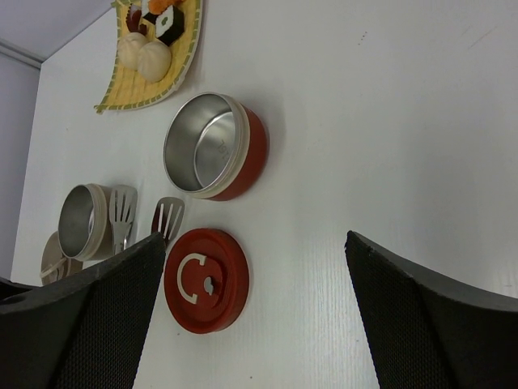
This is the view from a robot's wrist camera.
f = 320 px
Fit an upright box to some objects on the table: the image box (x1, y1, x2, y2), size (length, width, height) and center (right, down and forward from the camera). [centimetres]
- red metal food container: [163, 93, 268, 201]; [11.4, 11.1, 5.7]; [-4.9, -5.1, 35.6] cm

